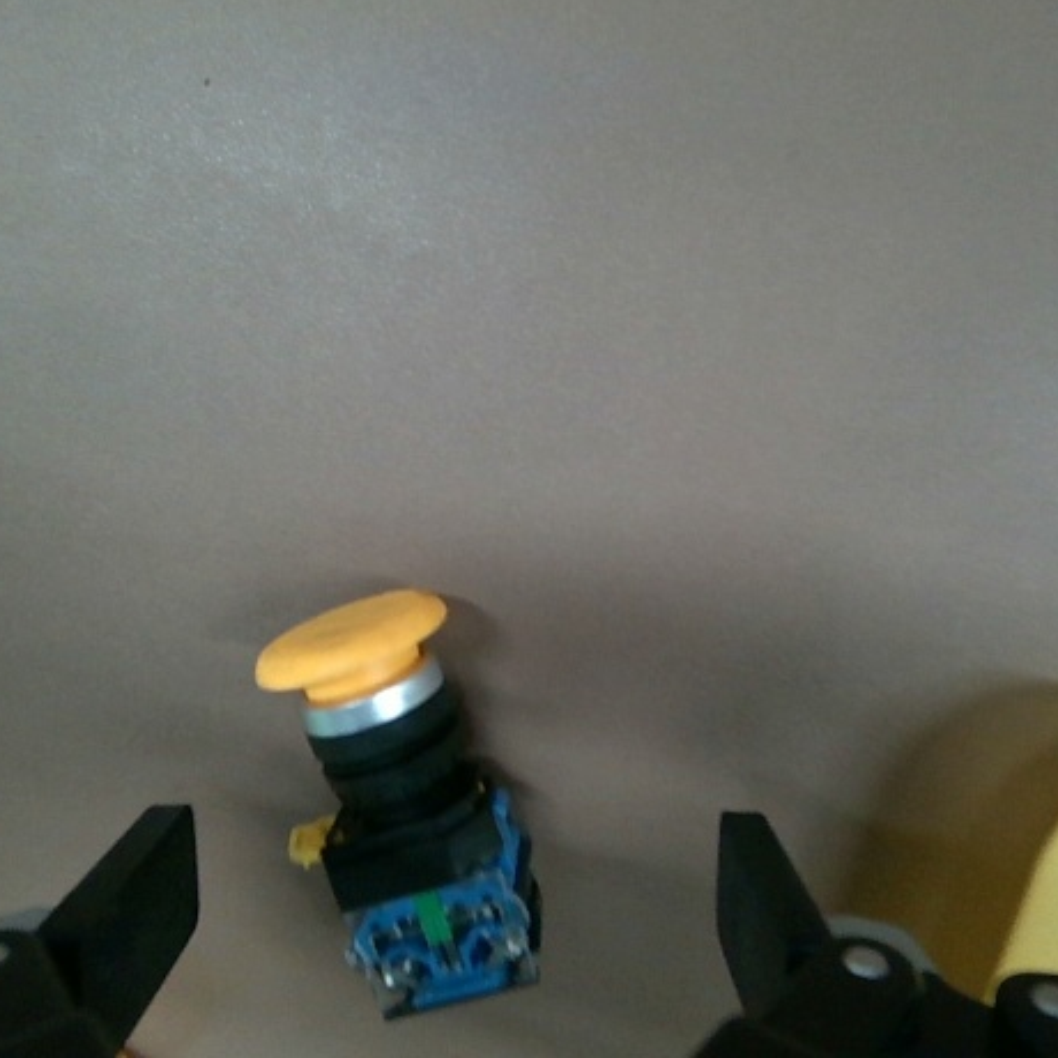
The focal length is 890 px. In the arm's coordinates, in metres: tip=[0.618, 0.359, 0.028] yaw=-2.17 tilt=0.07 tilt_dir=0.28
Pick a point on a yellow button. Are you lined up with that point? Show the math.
Yellow button: at (399, 829)
Going straight down, the gripper lands at: (468, 827)
Gap right in the picture ≈ -0.014 m
Gap up in the picture ≈ 0.000 m
Picture right, in the arm's axes = (cos(yaw), sin(yaw)) = (cos(-2.17), sin(-2.17)) = (-0.564, -0.826)
Picture up, in the arm's axes = (-sin(yaw), cos(yaw)) = (0.826, -0.564)
Move = gap right × picture right + gap up × picture up = -0.014 × (-0.564, -0.826) + 0.000 × (0.826, -0.564) = (0.008, 0.012) m
Goal = tip + move = (0.618, 0.359) + (0.008, 0.012) = (0.626, 0.371) m
Length of the move = √(0.008² + 0.012²) = 0.014 m
Lined up (within 0.02 m)? 0.014 < 0.02, so yes
